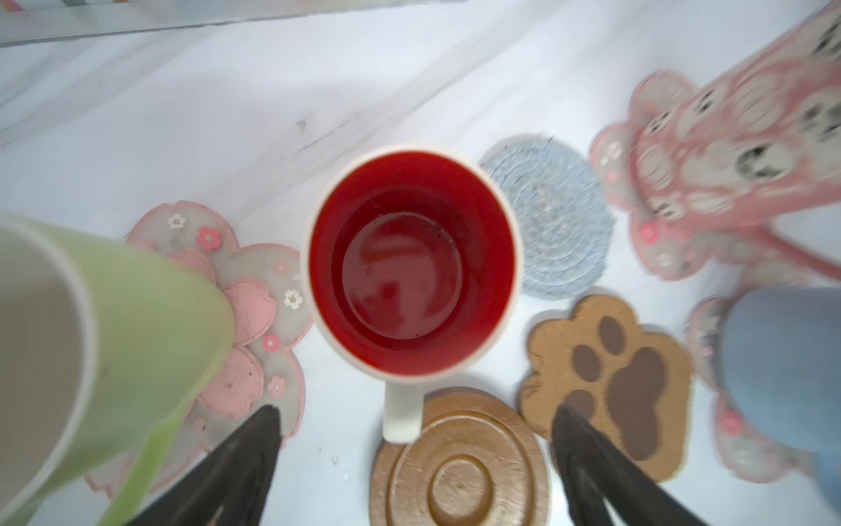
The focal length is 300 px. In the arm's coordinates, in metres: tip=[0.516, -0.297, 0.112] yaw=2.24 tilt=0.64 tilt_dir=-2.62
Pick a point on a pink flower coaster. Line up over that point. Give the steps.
Pink flower coaster: at (255, 272)
Going straight down, the gripper lands at: (406, 402)
Error right in the picture ≈ -0.089 m
Error up in the picture ≈ 0.057 m
Picture right, in the arm's axes = (cos(yaw), sin(yaw)) = (cos(2.24), sin(2.24)) = (-0.620, 0.784)
Picture up, in the arm's axes = (-sin(yaw), cos(yaw)) = (-0.784, -0.620)
Move = error right * picture right + error up * picture up = -0.089 * (-0.620, 0.784) + 0.057 * (-0.784, -0.620) = (0.010, -0.105) m
Target = tip + move = (0.516, -0.297) + (0.010, -0.105) = (0.526, -0.402) m
Distance to move = sqrt(0.010^2 + (-0.105)^2) = 0.105 m
Lined up before the move (within 0.02 m)? 0.105 >= 0.02, so no
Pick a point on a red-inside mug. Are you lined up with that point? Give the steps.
Red-inside mug: at (413, 256)
Going straight down, the gripper lands at: (406, 402)
Error right in the picture ≈ 0.009 m
Error up in the picture ≈ 0.067 m
Picture right, in the arm's axes = (cos(yaw), sin(yaw)) = (cos(2.24), sin(2.24)) = (-0.620, 0.784)
Picture up, in the arm's axes = (-sin(yaw), cos(yaw)) = (-0.784, -0.620)
Move = error right * picture right + error up * picture up = 0.009 * (-0.620, 0.784) + 0.067 * (-0.784, -0.620) = (-0.058, -0.034) m
Target = tip + move = (0.516, -0.297) + (-0.058, -0.034) = (0.458, -0.331) m
Distance to move = sqrt((-0.058)^2 + (-0.034)^2) = 0.067 m
Lined up (within 0.02 m)? 0.067 >= 0.02, so no
